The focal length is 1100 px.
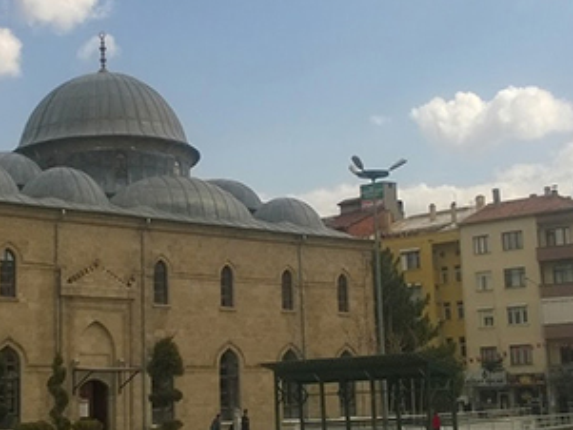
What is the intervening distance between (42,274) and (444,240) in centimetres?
3045

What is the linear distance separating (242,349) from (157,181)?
6.01 m

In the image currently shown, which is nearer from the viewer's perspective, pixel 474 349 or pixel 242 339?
pixel 242 339

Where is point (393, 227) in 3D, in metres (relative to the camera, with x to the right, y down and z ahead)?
(6.06, 0.69, 63.79)

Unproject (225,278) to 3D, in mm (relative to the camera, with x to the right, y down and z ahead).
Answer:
(-1913, 1986, 34365)

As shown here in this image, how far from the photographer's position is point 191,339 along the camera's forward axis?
32.9 meters

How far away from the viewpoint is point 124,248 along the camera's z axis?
104 ft

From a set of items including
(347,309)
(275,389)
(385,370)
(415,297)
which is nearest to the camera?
(385,370)

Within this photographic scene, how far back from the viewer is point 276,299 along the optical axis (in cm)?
3568

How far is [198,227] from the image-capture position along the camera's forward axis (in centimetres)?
3343

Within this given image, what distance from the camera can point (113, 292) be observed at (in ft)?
102

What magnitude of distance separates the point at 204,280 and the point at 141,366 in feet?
12.1

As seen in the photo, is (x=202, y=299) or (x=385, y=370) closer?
(x=385, y=370)

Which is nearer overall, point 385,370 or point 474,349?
point 385,370

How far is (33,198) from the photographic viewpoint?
31.1 meters

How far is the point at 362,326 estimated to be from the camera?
38.3 m

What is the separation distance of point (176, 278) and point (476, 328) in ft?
77.6

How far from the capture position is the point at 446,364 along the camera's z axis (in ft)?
87.6

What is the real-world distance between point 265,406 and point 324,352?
10.3 ft

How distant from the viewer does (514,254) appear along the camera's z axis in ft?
169

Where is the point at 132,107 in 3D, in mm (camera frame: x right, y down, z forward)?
(-5435, -3787, 38393)

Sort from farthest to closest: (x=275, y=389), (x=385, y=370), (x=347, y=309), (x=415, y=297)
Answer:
(x=415, y=297) → (x=347, y=309) → (x=275, y=389) → (x=385, y=370)

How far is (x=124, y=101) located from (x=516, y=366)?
23.0m
